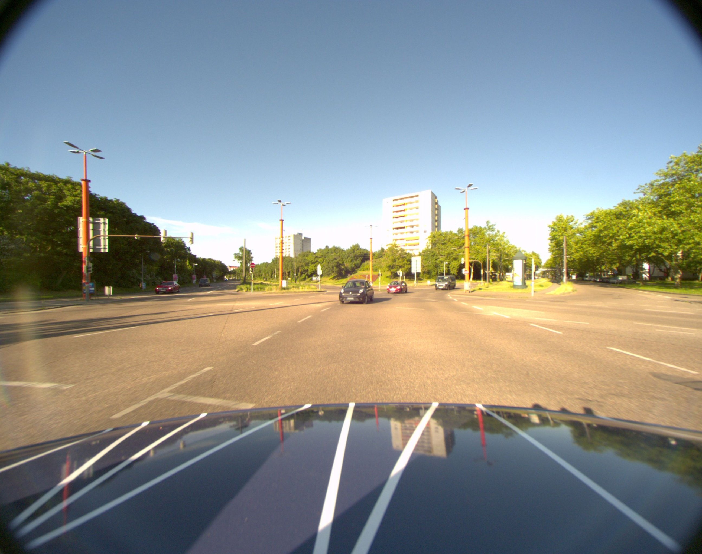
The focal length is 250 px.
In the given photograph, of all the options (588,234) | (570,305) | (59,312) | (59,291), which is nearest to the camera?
(59,312)

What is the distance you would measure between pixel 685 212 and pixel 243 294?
48.4 metres

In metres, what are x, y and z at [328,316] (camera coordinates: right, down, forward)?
(-1.02, 1.60, 10.73)

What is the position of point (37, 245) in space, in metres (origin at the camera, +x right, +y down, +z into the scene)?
(-36.56, -3.94, 28.59)

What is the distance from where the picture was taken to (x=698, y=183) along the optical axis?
25744 millimetres

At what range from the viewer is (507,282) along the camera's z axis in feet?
210

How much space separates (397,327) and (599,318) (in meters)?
10.5

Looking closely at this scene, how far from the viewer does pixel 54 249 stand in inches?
1036

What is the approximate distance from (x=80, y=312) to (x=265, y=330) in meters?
13.1

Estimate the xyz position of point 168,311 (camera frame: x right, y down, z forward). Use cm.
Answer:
(-981, 171, 1318)

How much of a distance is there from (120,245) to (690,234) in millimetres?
66424

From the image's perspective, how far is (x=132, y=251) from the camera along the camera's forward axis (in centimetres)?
3405

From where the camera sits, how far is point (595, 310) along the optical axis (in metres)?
15.0

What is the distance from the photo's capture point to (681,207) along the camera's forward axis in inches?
1082

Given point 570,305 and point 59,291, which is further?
point 59,291

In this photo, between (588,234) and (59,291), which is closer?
(59,291)

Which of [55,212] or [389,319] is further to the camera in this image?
[55,212]

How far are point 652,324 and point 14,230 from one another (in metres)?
48.3

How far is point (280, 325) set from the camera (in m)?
8.86

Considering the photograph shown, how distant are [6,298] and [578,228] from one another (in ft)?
243

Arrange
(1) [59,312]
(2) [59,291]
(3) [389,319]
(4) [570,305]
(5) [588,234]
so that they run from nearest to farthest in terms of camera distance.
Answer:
(3) [389,319]
(1) [59,312]
(4) [570,305]
(2) [59,291]
(5) [588,234]

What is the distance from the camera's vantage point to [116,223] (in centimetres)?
3303

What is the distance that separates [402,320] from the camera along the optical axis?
407 inches
